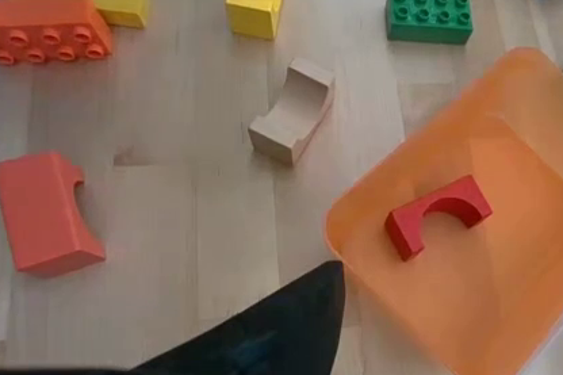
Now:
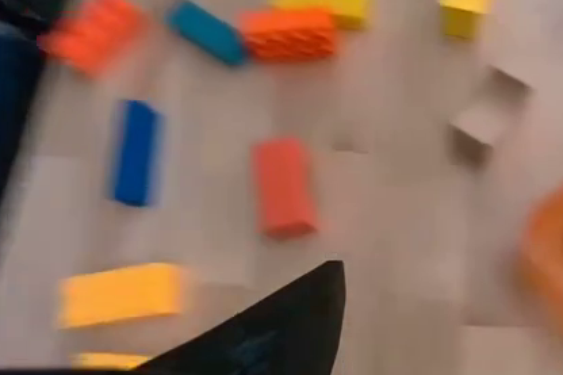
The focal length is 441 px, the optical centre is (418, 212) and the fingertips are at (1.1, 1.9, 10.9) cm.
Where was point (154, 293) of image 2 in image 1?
out of view
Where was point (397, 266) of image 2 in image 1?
[203, 287]
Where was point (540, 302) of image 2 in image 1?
[357, 302]
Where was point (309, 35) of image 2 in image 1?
[67, 34]
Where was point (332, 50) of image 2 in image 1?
[102, 52]
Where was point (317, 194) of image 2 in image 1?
[99, 218]
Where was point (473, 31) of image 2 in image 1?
[271, 32]
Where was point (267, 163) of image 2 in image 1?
[20, 185]
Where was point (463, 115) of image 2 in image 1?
[263, 119]
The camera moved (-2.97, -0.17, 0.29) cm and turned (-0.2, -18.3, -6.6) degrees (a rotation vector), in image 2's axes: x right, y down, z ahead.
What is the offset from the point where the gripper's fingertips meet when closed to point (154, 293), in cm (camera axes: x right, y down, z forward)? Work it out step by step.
Same point in image 1: out of view, so can't triangulate
Depth by eye: about 27.4 cm
Right of the camera = (x - centre x) * depth / focal length = (154 - 418) * 27.4 / 441 = -16.4 cm
Down from the camera = (y - centre y) * depth / focal length = (293 - 212) * 27.4 / 441 = 5.0 cm
Offset = (right, down, depth) - fingertips = (-16.4, 5.0, 27.4) - (1.1, 1.9, 10.9) = (-17.5, 3.1, 16.5) cm
Between the fingers? no
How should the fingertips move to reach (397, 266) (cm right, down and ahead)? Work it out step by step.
Same point in image 1: (203, 287)
Lens distortion: small
Corrected for the turn = (203, 287) rotated by (0.2, 18.3, 6.6) degrees = (352, 263)
Shift in x = 352 - 397 = -45 px
Pixels from centre = 352 - 418 = -66 px
Depth = (focal length * move right - pixels from centre * move ahead) / shift = (441 * (-2.97) - (-66) * 0.29) / (-45) = (-1309.77 - (-19.14)) / (-45) = -1290.63 / (-45) = 28.7 cm
Right of the camera = (x - centre x) * depth / focal length = (397 - 418) * 28.7 / 441 = -1.4 cm
Down from the camera = (y - centre y) * depth / focal length = (266 - 212) * 28.7 / 441 = 3.5 cm
Offset = (right, down, depth) - fingertips = (-1.4, 3.5, 28.7) - (1.1, 1.9, 10.9) = (-2.5, 1.6, 17.8) cm
Between the fingers? no
